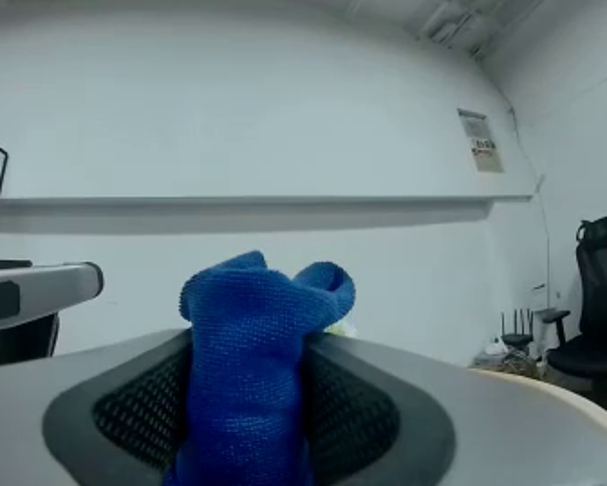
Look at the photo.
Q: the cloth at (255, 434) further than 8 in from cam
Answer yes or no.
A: no
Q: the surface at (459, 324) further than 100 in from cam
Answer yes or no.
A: no
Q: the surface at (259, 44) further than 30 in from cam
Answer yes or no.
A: yes
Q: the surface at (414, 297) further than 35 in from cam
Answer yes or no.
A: yes
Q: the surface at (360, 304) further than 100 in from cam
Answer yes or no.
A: no
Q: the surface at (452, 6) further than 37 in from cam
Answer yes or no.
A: yes
